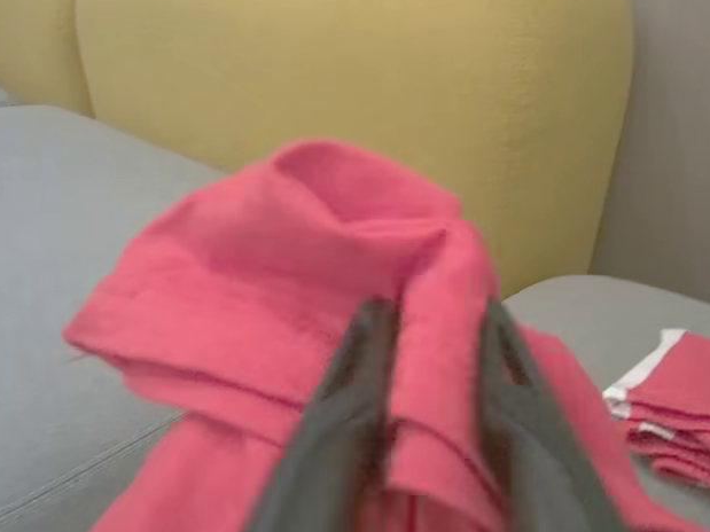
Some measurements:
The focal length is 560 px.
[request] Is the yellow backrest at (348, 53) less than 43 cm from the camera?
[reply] No
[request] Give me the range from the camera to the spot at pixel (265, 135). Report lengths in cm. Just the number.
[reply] 88.6
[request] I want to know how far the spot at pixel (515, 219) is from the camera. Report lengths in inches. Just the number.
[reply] 25.5
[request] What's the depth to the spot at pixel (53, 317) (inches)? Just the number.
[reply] 20.1
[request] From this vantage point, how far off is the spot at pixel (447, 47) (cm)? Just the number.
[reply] 60.6
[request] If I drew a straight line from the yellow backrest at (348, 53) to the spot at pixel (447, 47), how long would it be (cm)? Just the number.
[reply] 15.4
